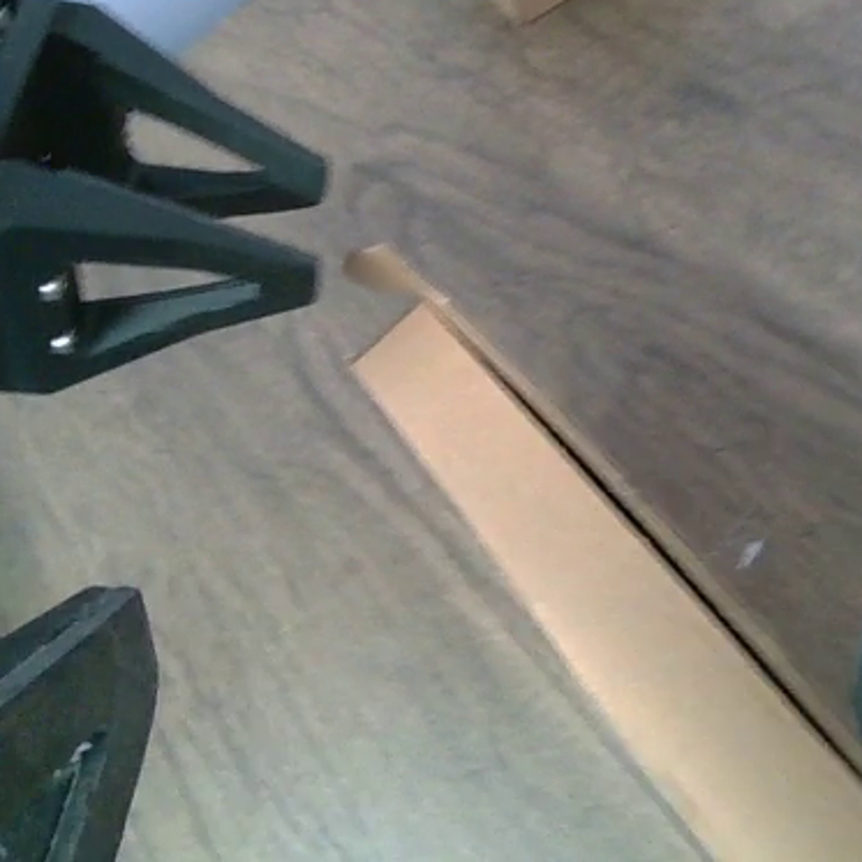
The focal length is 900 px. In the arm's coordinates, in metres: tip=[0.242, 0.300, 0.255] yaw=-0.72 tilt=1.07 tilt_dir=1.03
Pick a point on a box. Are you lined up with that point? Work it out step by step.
Box: at (717, 738)
Going straight down, the gripper lands at: (670, 780)
Offset right in the image ≈ 0.010 m
Offset up in the image ≈ 0.008 m
Image right, in the arm's axes = (cos(yaw), sin(yaw)) = (cos(-0.72), sin(-0.72)) = (0.752, -0.659)
Image up, in the arm's axes = (-sin(yaw), cos(yaw)) = (0.659, 0.752)
Move = offset right · image right + offset up · image up = 0.010 · (0.752, -0.659) + 0.008 · (0.659, 0.752) = (0.013, -0.001) m
Target = tip + move = (0.242, 0.300) + (0.013, -0.001) = (0.255, 0.299) m
Distance to move = √(0.013² + (-0.001)²) = 0.013 m
Lined up (within 0.02 m)? 0.013 < 0.02, so yes
